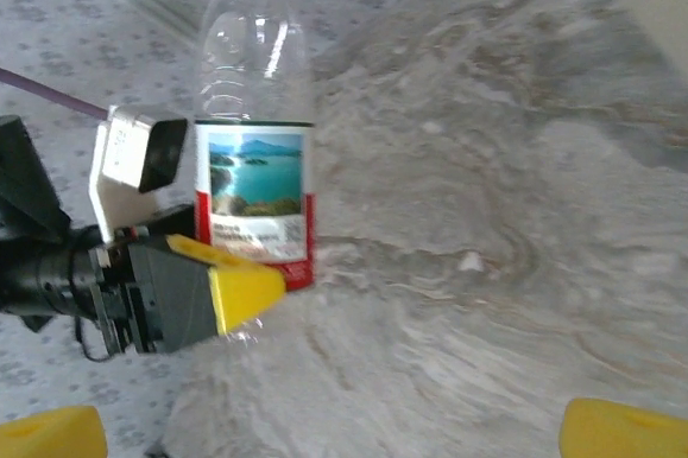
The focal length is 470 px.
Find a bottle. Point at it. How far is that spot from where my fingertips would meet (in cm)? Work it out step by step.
Where the fingertips would meet: at (333, 425), depth ~ 9.3 cm
Bottle: at (253, 95), depth ~ 23.2 cm
Ahead = object depth - fingertip depth = 23.2 - 9.3 = 13.9 cm
Right of the fingertips ~ -3.9 cm
Down from the fingertips ~ -11.3 cm
Straight-line distance = sqrt(ahead**2 + right**2 + down**2) = sqrt(13.9**2 + (-3.9)**2 + (-11.3)**2) = 18.3 cm
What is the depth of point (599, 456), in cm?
8.2
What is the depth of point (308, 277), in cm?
25.6
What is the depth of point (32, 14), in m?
0.71
